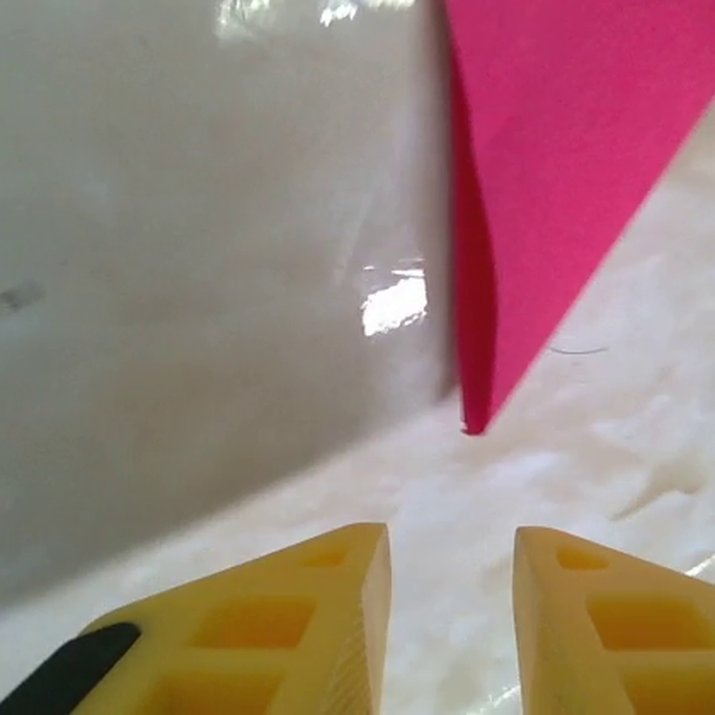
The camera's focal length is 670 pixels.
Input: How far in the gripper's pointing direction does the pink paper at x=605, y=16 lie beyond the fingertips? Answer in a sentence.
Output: The forward offset of the pink paper at x=605, y=16 from the gripper's fingertips along the tool axis is 4.4 centimetres.
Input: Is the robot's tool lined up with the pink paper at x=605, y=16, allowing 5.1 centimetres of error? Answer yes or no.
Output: no
